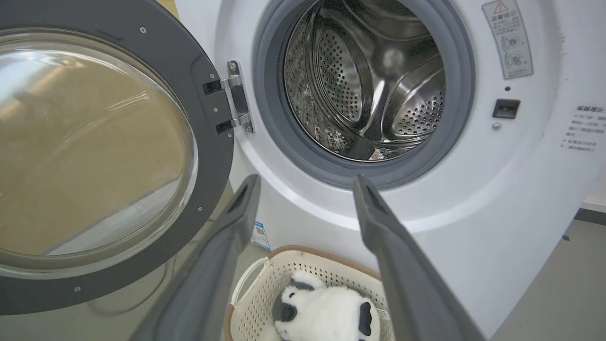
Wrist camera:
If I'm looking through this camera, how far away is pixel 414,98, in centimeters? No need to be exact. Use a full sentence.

The distance from the camera to pixel 414,98 is 63 cm.

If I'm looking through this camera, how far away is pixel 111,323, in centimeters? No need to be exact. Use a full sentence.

The distance from the camera to pixel 111,323 is 58 cm.

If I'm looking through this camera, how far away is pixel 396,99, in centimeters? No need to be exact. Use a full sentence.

The distance from the camera to pixel 396,99 is 66 cm.

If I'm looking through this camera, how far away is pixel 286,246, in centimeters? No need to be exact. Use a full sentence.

The distance from the camera to pixel 286,246 is 53 cm.

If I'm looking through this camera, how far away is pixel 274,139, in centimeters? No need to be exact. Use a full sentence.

The distance from the camera to pixel 274,139 is 47 cm.

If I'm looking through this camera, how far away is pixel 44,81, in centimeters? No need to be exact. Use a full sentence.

The distance from the camera to pixel 44,81 is 25 cm.

